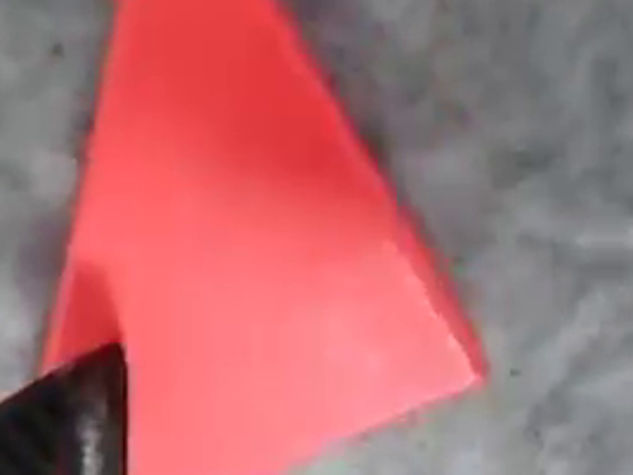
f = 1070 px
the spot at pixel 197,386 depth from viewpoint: 0.12 m
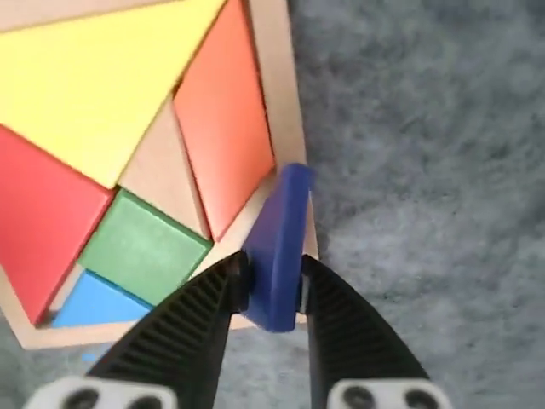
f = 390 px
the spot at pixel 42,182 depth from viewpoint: 0.13 m
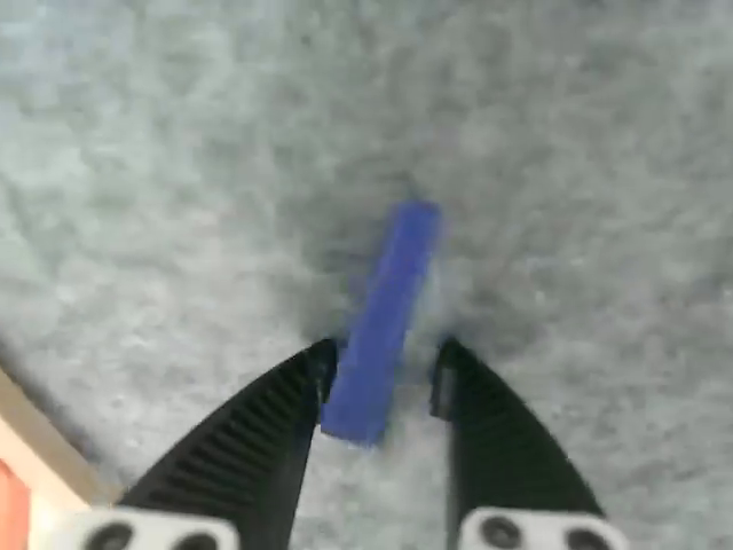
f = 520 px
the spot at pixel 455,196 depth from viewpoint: 0.10 m
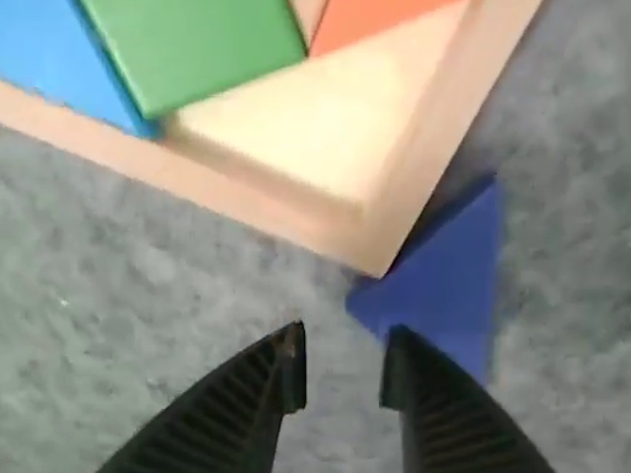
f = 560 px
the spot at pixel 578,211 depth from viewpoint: 0.13 m
